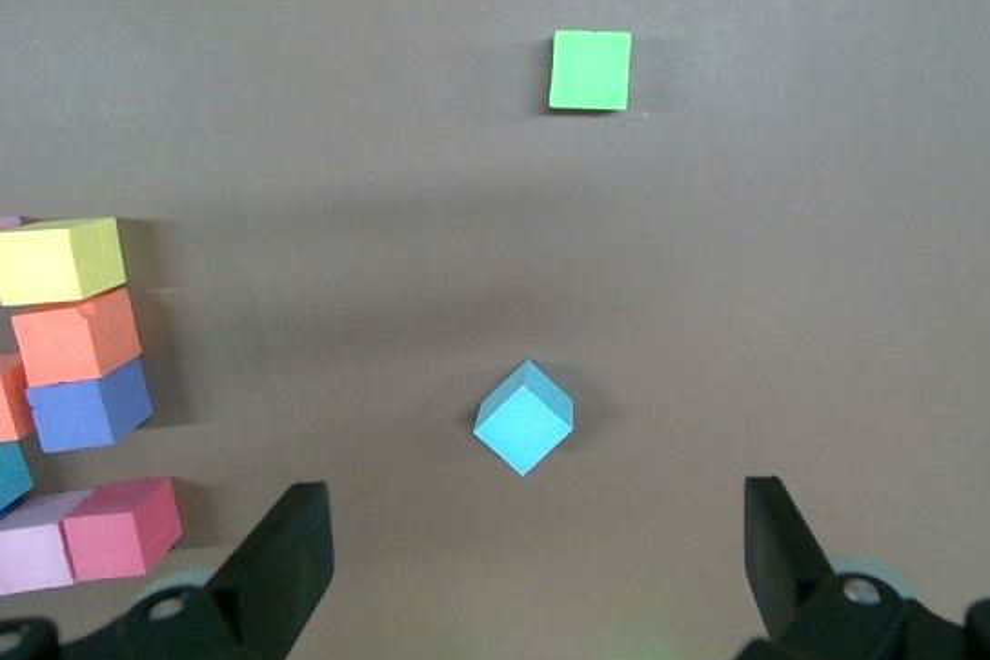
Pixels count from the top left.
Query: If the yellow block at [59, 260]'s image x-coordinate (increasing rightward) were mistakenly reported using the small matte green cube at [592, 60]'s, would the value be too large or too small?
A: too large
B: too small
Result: A: too large
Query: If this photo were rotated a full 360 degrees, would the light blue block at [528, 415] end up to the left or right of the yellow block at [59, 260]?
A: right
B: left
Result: A: right
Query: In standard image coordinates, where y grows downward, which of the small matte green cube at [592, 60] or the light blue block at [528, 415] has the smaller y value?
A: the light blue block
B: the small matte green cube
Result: B: the small matte green cube
